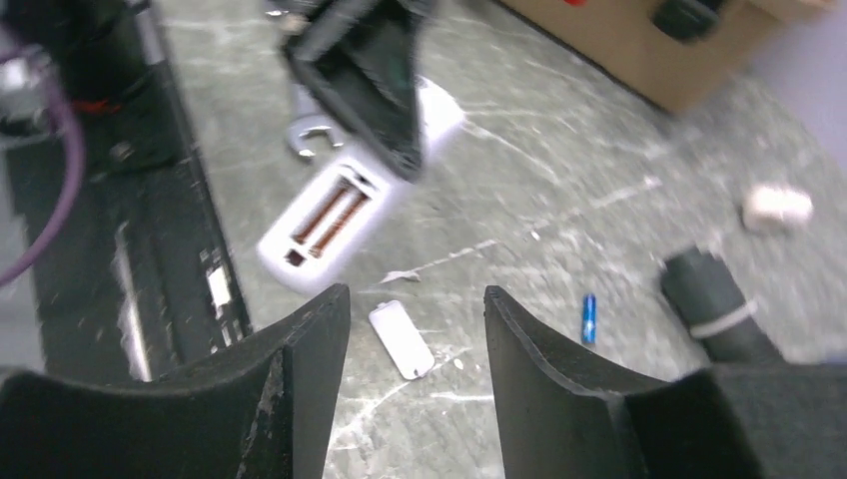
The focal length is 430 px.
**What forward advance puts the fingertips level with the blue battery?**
Estimated 12.1 centimeters.

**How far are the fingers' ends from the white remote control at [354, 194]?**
Estimated at 10.7 centimeters.

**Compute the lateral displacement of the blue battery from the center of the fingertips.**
Should be 14.5 centimeters to the right.

